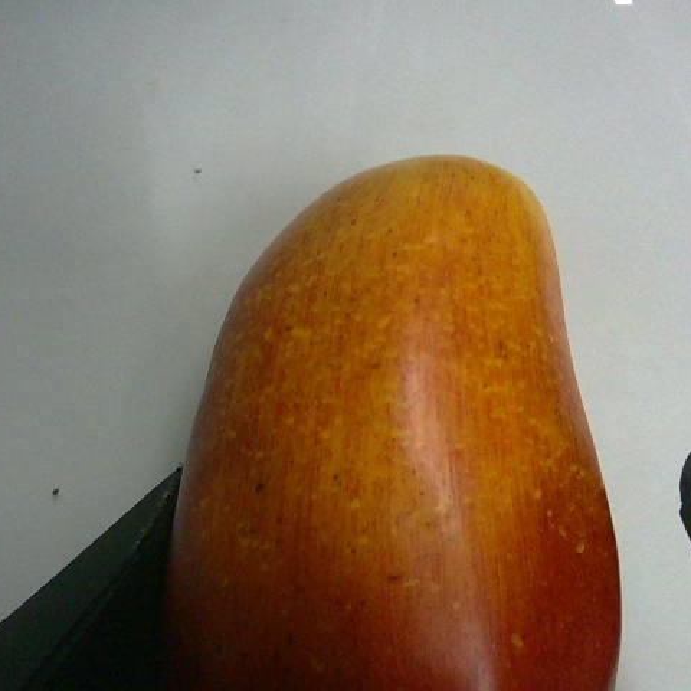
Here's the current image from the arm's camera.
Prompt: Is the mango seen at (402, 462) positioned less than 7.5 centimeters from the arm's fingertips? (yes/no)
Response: yes

